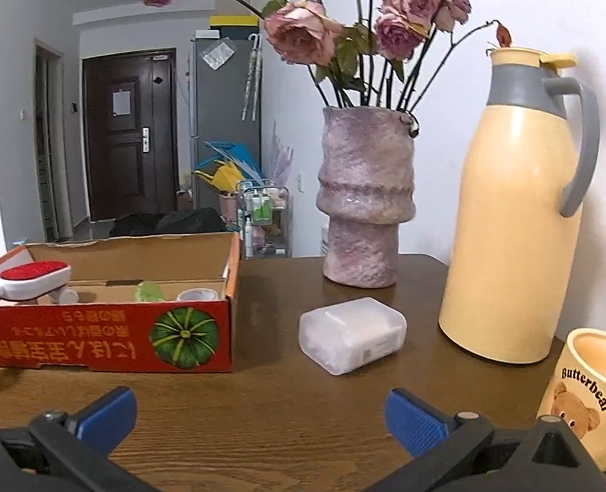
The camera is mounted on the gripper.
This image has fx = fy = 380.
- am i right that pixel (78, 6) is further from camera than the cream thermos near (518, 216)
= yes
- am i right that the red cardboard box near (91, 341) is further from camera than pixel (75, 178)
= no
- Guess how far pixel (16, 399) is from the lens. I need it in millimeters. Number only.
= 248
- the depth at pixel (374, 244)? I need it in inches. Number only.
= 20.3
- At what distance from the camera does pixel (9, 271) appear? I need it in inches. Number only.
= 13.4
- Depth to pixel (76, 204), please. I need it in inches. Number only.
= 156.6
